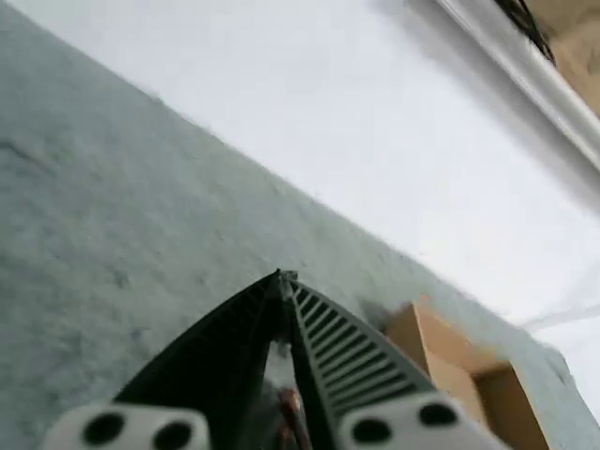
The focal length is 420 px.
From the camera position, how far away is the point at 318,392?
0.087m

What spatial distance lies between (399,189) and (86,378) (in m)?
0.400

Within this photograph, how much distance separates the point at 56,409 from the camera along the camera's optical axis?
0.180m

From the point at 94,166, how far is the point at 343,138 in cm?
26.2

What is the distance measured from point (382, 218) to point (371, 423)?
0.472 meters

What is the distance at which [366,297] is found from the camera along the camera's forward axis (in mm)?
410

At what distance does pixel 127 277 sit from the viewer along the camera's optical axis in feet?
0.816

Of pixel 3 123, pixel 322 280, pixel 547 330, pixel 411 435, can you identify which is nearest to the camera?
pixel 411 435

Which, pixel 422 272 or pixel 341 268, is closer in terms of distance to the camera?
pixel 341 268

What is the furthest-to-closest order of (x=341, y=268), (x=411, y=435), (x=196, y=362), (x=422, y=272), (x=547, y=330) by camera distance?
(x=547, y=330)
(x=422, y=272)
(x=341, y=268)
(x=196, y=362)
(x=411, y=435)

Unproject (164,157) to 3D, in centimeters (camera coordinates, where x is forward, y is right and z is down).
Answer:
(34.9, -11.1, -5.6)

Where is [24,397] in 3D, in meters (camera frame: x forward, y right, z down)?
(0.175, -0.114, 0.072)

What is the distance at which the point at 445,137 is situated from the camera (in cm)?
47.1

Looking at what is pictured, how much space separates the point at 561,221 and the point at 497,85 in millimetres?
232

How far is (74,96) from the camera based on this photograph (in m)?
0.327

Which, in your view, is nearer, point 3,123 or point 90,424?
point 90,424

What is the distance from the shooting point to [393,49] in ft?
1.341

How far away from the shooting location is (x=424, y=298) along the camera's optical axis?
0.494 metres

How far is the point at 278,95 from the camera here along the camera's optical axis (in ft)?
1.409

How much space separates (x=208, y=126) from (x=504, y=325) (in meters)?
0.497

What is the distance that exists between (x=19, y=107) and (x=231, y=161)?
181 millimetres

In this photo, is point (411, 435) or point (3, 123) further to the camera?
point (3, 123)

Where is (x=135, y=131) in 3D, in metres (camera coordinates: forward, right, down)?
(0.348, -0.134, -0.077)
